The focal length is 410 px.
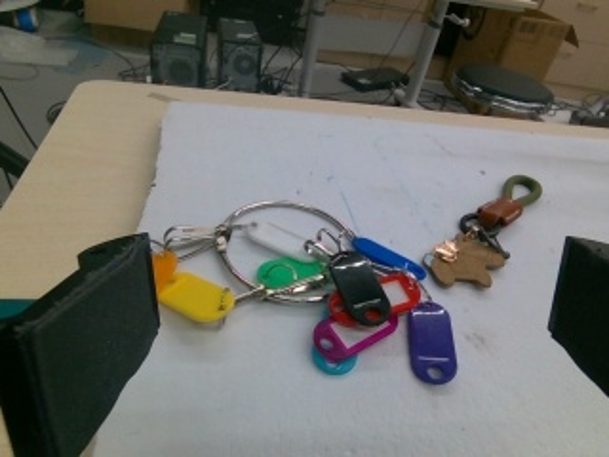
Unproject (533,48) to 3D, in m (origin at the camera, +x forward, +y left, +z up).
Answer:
(2.040, -1.155, 0.906)

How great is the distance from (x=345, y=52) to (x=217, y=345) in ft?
8.123

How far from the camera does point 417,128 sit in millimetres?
417

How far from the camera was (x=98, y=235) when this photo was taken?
9.92 inches

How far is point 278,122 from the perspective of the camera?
1.222 ft

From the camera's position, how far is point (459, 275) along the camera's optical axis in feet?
0.809

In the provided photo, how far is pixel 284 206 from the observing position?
0.279 m

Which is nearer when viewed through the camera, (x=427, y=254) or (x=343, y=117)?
(x=427, y=254)

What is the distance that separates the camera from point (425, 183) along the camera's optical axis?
0.333 m

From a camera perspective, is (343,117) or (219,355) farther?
(343,117)

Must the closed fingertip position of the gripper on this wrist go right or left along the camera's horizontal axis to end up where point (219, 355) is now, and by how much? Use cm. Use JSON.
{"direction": "left", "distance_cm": 5.0}

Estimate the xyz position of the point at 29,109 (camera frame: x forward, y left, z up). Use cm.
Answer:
(161.4, 106.8, 46.3)

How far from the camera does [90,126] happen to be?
13.74 inches

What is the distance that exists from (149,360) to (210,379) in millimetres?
28

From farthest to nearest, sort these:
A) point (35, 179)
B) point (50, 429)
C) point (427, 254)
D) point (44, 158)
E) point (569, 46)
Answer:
point (569, 46) > point (44, 158) > point (35, 179) > point (427, 254) > point (50, 429)

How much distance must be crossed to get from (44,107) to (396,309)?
1877mm

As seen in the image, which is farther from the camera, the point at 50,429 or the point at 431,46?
the point at 431,46

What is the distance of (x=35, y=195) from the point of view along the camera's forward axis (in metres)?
0.272

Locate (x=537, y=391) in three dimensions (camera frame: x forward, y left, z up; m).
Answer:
(0.197, -0.114, -0.079)

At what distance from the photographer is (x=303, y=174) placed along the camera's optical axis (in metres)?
0.314

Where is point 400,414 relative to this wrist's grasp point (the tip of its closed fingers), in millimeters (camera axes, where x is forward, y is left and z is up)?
(64, -30, -73)

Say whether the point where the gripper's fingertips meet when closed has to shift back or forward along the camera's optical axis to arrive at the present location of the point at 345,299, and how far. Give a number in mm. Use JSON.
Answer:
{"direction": "forward", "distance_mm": 85}

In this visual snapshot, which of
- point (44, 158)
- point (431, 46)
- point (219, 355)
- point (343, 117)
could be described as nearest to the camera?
point (219, 355)

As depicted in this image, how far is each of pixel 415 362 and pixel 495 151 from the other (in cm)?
28.8

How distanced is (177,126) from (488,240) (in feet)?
0.827

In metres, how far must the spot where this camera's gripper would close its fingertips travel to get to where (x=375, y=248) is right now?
0.138

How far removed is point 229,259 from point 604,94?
351.4 cm
